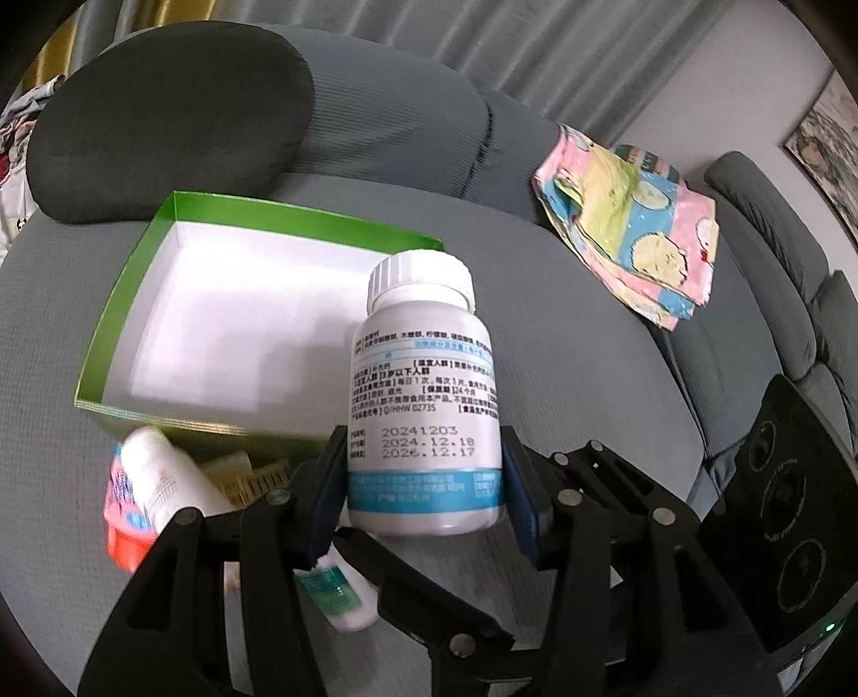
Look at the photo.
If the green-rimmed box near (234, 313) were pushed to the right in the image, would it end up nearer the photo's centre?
yes

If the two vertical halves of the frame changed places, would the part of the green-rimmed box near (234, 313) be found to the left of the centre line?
no

